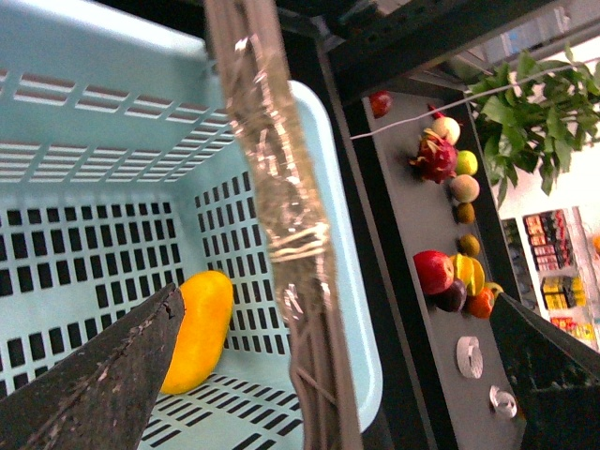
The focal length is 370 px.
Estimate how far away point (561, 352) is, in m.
0.077
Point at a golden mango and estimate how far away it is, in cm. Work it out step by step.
Pixel: (198, 330)
Opposite edges: (189, 390), (212, 270)
Size in the image = √((212 − 189)² + (390 − 270)²) = 122 px
True size ≈ 11.5 cm
Depth = focal length × true size ÷ size in the image = 370 × 11.5 ÷ 122 = 34.9 cm
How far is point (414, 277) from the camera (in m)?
0.716
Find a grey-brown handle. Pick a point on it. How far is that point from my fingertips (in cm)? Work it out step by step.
Where the fingertips would meet: at (334, 301), depth ≈ 10.2 cm
Grey-brown handle: at (282, 216), depth ≈ 9.1 cm
Forward = object depth − fingertip depth = 9.1 − 10.2 = -1.1 cm
Right of the fingertips ≈ -1.4 cm
Down from the fingertips ≈ -2.3 cm
Total distance = √(forward² + right² + down²) = √((-1.1)² + (-1.4)² + (-2.3)²) = 2.9 cm
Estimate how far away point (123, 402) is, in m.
0.075
